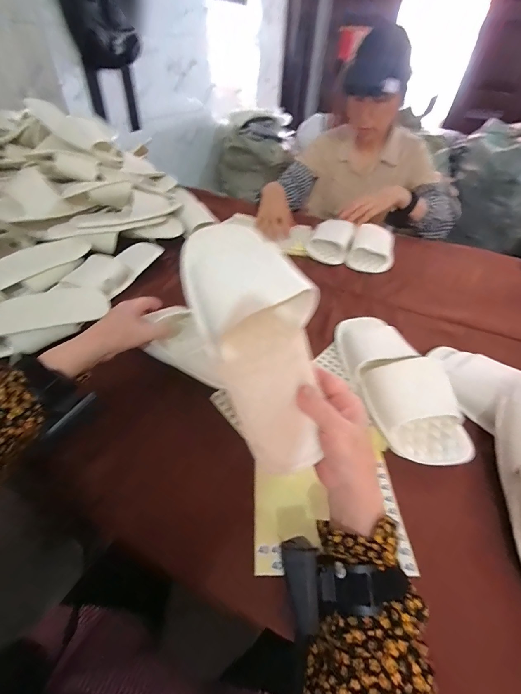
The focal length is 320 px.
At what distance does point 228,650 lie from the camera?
52.9 centimetres

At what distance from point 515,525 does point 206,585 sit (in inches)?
19.91

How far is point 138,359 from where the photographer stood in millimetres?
491

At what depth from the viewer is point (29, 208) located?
73.9 centimetres

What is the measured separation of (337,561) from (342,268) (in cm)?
66.1

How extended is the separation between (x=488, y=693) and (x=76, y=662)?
1.586 feet

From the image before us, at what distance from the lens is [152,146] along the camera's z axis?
2.434 meters

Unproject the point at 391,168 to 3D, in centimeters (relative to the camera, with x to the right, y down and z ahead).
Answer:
(42.4, -57.6, 102.8)

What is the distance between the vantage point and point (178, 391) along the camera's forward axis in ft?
1.835

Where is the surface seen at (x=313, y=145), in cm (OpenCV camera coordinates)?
(18.0, -67.9, 106.9)

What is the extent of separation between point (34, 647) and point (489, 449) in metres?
0.735

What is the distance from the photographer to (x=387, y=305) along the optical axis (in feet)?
2.280

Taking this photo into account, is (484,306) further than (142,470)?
Yes

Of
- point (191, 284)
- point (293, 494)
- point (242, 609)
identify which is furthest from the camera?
point (242, 609)

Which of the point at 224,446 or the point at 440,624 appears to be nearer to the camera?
the point at 440,624

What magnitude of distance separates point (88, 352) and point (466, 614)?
0.516 metres

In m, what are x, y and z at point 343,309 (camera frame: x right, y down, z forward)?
(0.175, -0.079, 0.669)

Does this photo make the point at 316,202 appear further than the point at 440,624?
Yes

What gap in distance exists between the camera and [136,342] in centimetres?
42.6

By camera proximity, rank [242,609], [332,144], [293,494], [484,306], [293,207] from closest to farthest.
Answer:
[293,494] → [242,609] → [484,306] → [332,144] → [293,207]

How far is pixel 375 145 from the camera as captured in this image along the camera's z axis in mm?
1004

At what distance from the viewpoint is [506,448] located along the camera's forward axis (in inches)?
15.74

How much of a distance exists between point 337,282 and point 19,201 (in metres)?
0.760
